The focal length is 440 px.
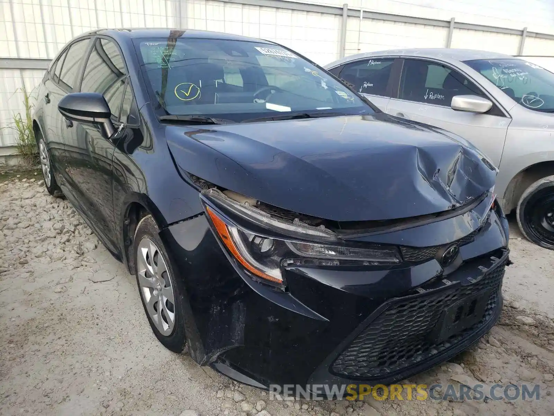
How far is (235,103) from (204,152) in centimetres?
78

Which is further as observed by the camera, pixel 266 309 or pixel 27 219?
pixel 27 219

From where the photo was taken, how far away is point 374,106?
9.61ft

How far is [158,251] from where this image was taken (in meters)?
2.03

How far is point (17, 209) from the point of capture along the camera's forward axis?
417 centimetres

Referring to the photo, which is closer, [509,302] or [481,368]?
[481,368]

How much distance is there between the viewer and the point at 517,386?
202 centimetres

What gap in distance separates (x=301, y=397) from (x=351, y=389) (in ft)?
0.64

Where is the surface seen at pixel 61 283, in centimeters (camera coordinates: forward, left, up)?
(295, 144, -50)

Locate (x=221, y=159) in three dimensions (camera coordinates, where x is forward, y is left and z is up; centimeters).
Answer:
(178, 22, 19)

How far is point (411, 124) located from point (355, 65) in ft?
8.46

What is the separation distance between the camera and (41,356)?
7.32 ft

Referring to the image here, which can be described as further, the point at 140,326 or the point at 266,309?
the point at 140,326

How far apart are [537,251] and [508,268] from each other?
49cm

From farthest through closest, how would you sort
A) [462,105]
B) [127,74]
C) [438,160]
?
[462,105] > [127,74] > [438,160]

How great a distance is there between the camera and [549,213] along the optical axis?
351 centimetres

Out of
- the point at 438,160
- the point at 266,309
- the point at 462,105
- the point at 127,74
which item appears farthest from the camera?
the point at 462,105

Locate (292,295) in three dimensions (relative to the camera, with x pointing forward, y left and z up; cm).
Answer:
(154, -5, -31)

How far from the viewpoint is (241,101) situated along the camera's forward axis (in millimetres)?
2594

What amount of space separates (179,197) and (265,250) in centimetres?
48

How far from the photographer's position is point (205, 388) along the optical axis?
2.01 meters

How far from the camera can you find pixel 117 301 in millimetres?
2738

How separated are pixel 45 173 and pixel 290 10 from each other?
522cm
